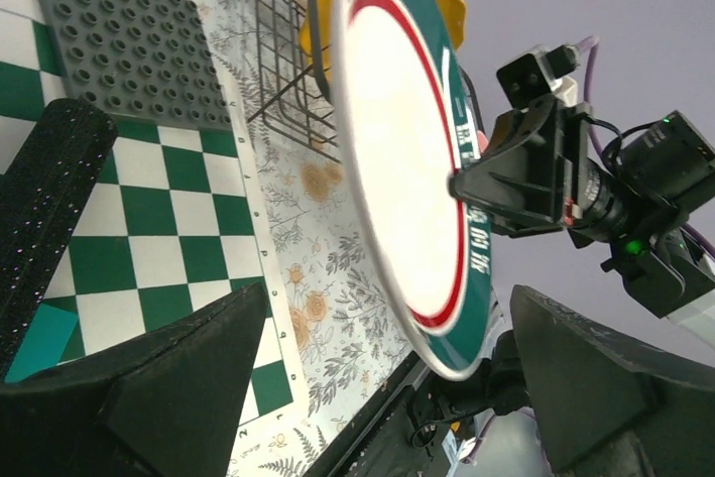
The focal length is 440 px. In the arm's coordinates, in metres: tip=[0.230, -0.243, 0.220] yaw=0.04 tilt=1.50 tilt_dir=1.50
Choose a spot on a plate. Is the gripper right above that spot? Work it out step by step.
Plate: pixel (405, 124)
Going straight down, the gripper lands at: (96, 382)
Error right in the picture ≈ 0.026 m
Error up in the picture ≈ 0.110 m
Picture right, in the arm's axes = (cos(yaw), sin(yaw)) = (cos(0.04), sin(0.04)) = (0.999, 0.040)
Picture up, in the arm's axes = (-sin(yaw), cos(yaw)) = (-0.040, 0.999)
Move = error right * picture right + error up * picture up = 0.026 * (0.999, 0.040) + 0.110 * (-0.040, 0.999) = (0.022, 0.111) m
New position = tip + move = (0.230, -0.243) + (0.022, 0.111) = (0.252, -0.132) m
Distance to move = sqrt(0.022^2 + 0.111^2) = 0.113 m
Lined up (within 0.02 m)? 0.113 >= 0.02, so no
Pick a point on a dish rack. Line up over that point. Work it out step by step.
Dish rack: pixel (295, 111)
Going straight down, the gripper lands at: (96, 382)
Error right in the picture ≈ 0.104 m
Error up in the picture ≈ 0.325 m
Picture right, in the arm's axes = (cos(yaw), sin(yaw)) = (cos(0.04), sin(0.04)) = (0.999, 0.040)
Picture up, in the arm's axes = (-sin(yaw), cos(yaw)) = (-0.040, 0.999)
Move = error right * picture right + error up * picture up = 0.104 * (0.999, 0.040) + 0.325 * (-0.040, 0.999) = (0.091, 0.329) m
New position = tip + move = (0.230, -0.243) + (0.091, 0.329) = (0.321, 0.086) m
Distance to move = sqrt(0.091^2 + 0.329^2) = 0.341 m
Lined up before moving (within 0.02 m)? 0.341 >= 0.02, so no
